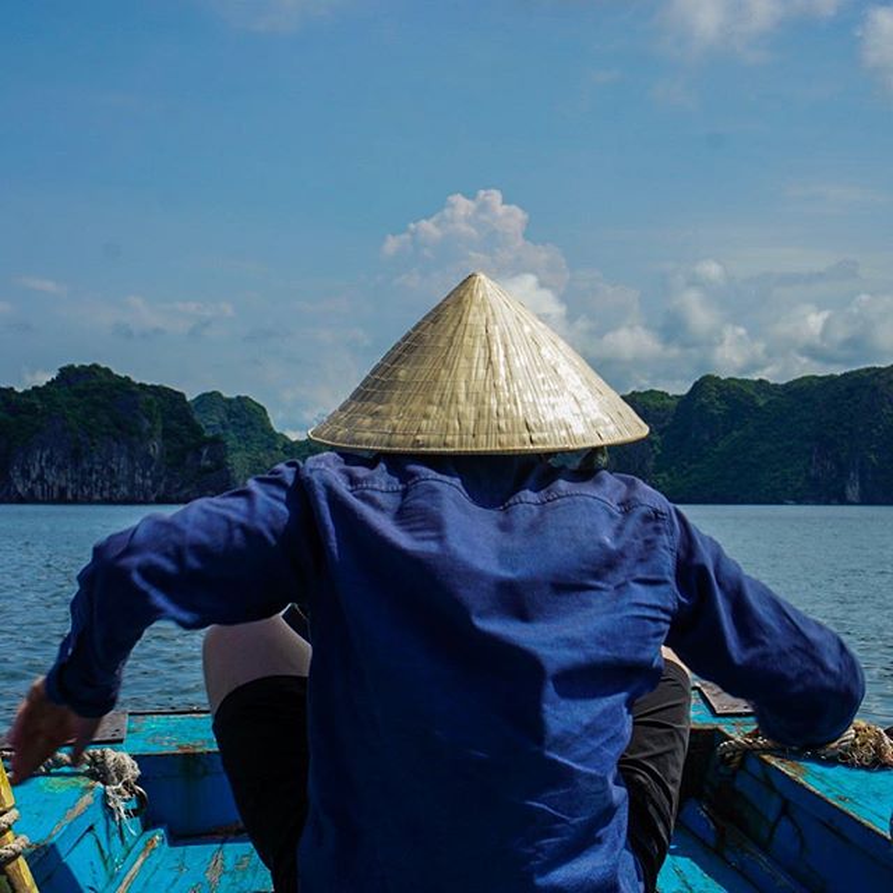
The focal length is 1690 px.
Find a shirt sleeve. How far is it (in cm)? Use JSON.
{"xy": [183, 581], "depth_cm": 204.5}
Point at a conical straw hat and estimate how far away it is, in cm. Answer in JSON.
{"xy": [482, 388], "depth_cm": 220.7}
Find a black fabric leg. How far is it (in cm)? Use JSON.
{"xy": [657, 766], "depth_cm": 232.9}
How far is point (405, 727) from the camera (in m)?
1.980
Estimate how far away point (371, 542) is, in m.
1.998
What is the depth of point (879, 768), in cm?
338.4
